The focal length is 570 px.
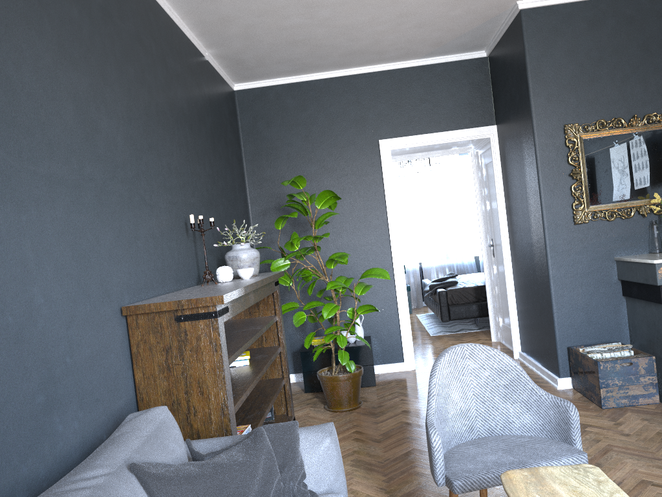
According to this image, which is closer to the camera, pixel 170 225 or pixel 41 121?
pixel 41 121

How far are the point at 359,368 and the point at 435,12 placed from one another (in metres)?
2.86

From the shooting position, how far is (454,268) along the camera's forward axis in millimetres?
10126

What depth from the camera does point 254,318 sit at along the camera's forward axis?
4.26 metres

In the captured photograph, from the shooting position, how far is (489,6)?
14.4ft

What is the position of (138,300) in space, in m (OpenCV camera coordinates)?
(-0.92, 0.20, 2.73)

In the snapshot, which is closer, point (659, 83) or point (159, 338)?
point (159, 338)

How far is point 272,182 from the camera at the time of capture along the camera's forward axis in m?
5.69

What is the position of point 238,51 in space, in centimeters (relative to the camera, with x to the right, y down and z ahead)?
(-77, -171, 475)

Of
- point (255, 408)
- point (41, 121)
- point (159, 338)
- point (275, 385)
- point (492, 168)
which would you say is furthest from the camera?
point (492, 168)

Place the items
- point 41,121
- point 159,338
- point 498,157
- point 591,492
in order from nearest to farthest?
point 591,492
point 41,121
point 159,338
point 498,157

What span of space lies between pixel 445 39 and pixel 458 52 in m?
0.44

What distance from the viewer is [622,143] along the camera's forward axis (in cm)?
438

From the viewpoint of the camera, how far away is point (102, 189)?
97.7 inches

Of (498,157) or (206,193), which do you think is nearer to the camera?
(206,193)

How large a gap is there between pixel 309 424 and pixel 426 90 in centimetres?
333

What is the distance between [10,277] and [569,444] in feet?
7.12

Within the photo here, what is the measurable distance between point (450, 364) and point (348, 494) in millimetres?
1035

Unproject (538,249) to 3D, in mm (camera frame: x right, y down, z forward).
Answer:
(1685, -67, 4661)

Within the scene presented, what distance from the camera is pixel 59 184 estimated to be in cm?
212

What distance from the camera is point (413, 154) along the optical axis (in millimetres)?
6513

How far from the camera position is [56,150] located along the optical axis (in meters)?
2.13

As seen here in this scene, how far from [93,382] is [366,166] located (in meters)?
3.91
